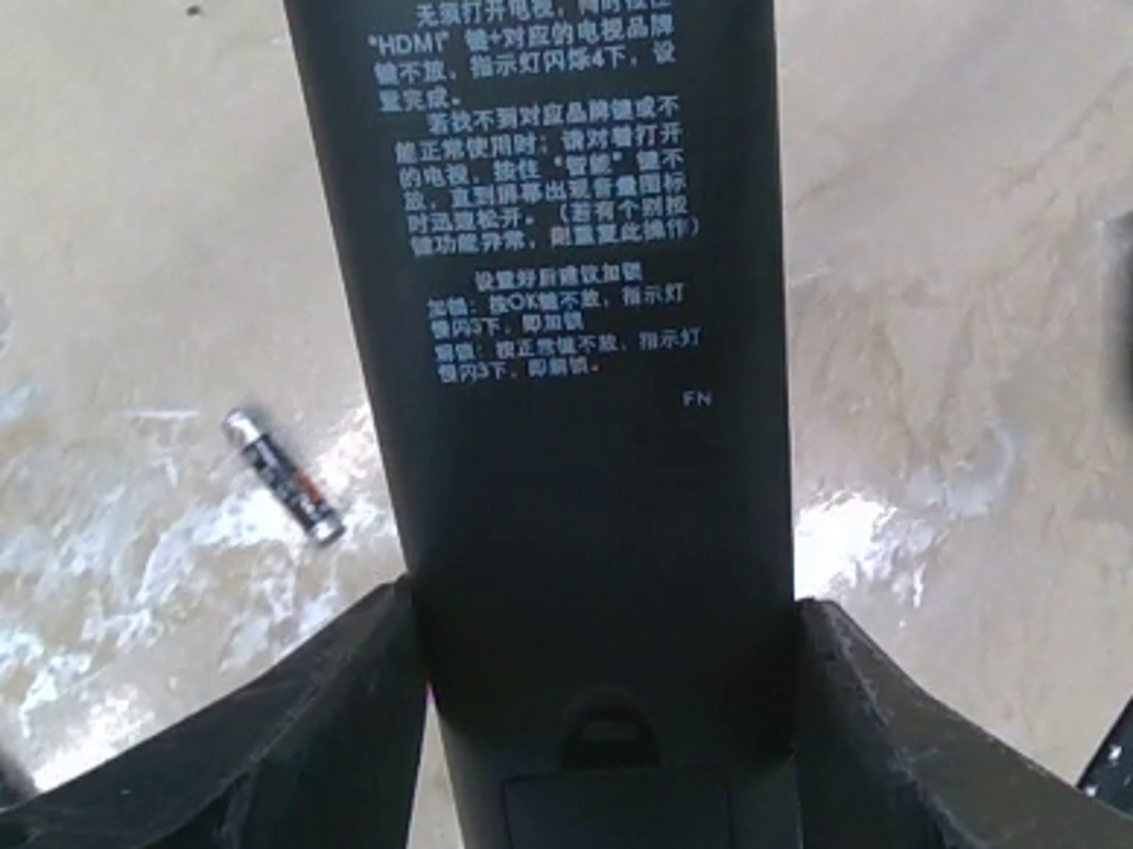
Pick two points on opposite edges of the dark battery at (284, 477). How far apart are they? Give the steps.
Actual span ≈ 4.4 cm
Opposite edges: (231, 413), (335, 538)
Apparent span = √((335 − 231)² + (538 − 413)²) = 163 px
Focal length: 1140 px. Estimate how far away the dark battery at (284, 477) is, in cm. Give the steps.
Depth = focal length × actual span ÷ apparent span = 1140 × 4.4 ÷ 163 = 30.8 cm
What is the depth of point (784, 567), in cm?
13.3
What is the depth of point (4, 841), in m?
0.071
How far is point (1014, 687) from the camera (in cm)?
34.6
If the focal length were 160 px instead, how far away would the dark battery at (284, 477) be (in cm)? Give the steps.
Depth = focal length × actual span ÷ apparent span = 160 × 4.4 ÷ 163 = 4.3 cm
